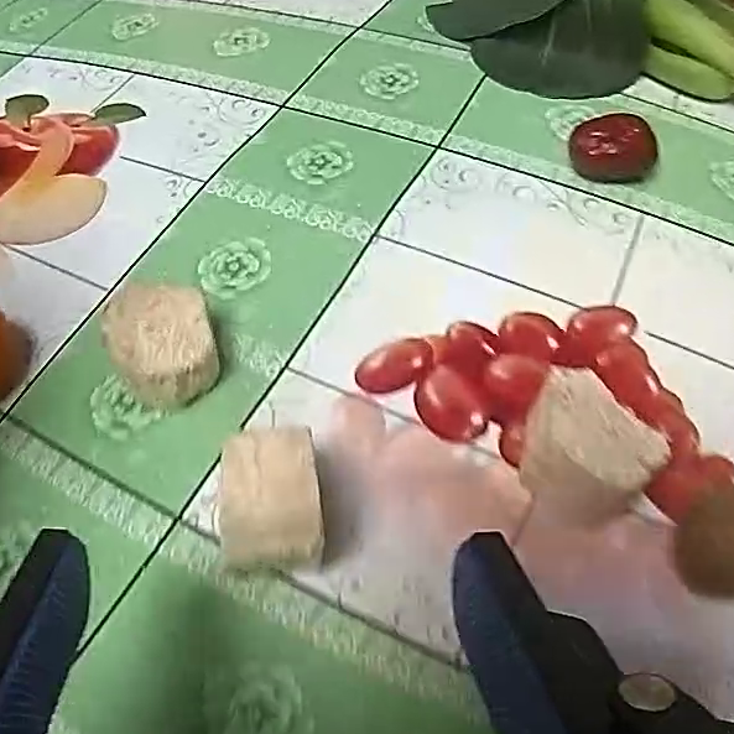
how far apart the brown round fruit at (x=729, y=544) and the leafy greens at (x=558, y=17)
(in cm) 19.4 centimetres.
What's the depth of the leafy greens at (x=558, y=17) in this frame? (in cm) 24.0 centimetres.
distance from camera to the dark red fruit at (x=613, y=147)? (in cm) 20.2 centimetres.
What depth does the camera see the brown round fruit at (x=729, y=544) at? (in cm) 12.4 centimetres.
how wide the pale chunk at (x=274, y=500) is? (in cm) 2.0 centimetres.
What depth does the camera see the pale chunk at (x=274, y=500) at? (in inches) 5.4 inches.
